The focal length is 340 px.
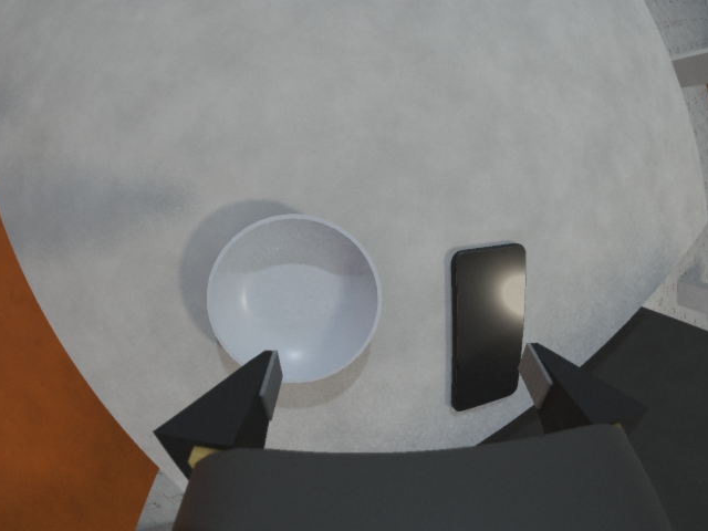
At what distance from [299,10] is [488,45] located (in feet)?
0.549

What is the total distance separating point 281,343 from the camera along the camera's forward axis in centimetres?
25.0

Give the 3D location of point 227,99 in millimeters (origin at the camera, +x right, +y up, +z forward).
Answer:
(-94, 124, 217)

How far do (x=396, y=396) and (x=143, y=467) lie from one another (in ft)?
1.968

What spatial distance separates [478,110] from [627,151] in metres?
0.223

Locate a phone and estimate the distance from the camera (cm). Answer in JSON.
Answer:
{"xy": [487, 323], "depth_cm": 27.9}

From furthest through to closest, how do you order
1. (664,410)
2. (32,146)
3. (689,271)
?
1. (689,271)
2. (664,410)
3. (32,146)

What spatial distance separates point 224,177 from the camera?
0.228 metres

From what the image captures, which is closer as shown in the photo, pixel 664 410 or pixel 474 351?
pixel 474 351

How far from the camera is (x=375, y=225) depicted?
254 mm

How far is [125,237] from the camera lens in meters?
0.220

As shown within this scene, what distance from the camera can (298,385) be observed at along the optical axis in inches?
10.50

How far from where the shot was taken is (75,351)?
0.225 m

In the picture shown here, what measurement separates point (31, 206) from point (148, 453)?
0.847 feet

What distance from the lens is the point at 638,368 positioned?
0.495m

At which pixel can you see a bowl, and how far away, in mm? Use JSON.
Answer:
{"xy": [294, 295], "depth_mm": 249}

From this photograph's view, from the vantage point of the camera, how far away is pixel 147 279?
0.229 m

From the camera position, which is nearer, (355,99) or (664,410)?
(355,99)

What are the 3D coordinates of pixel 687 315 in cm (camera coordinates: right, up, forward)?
(235.8, -35.5, 152.7)
